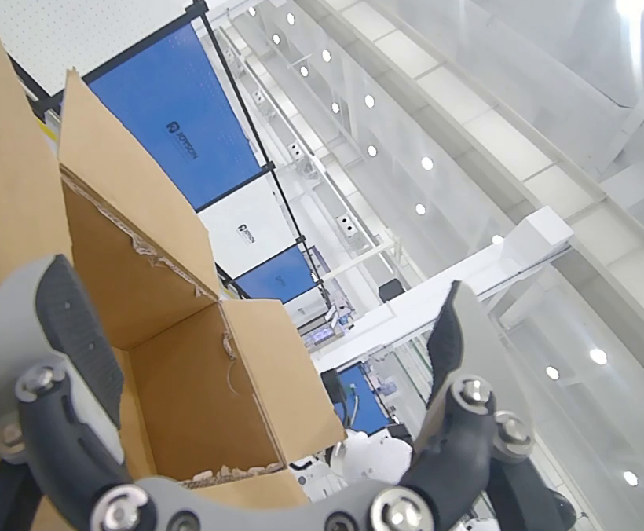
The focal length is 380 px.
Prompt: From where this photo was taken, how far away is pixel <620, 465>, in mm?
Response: 6887mm

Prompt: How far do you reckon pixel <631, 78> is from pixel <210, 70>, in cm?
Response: 519.7cm

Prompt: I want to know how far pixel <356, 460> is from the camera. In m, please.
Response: 0.572m

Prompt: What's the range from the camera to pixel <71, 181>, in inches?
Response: 10.3in

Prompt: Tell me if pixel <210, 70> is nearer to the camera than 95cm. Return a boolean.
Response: false

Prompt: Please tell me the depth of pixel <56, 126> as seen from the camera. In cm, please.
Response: 208.9cm

